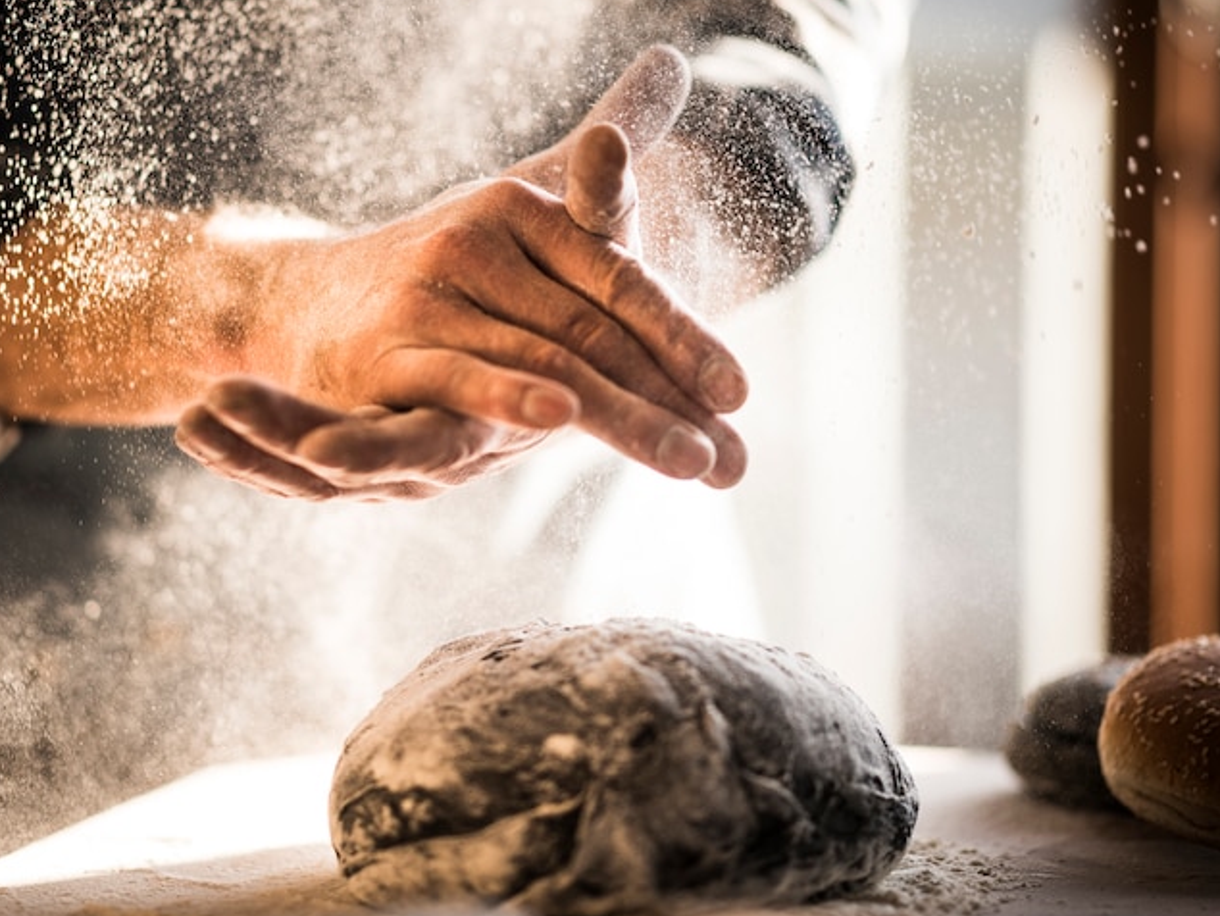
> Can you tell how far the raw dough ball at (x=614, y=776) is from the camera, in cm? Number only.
72.5
